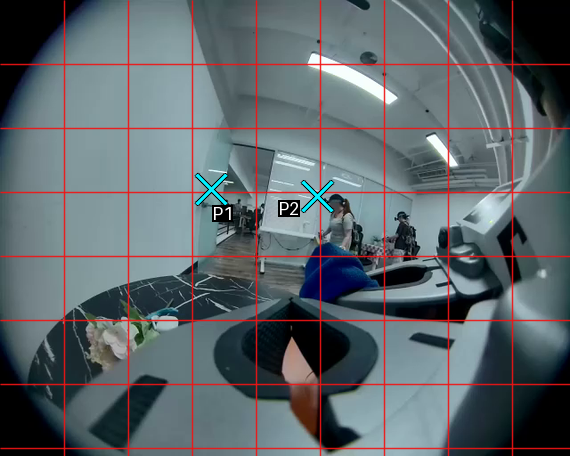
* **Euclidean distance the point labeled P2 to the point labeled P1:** 1.94 meters
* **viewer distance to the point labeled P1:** 1.94 meters
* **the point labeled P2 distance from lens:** 2.61 meters
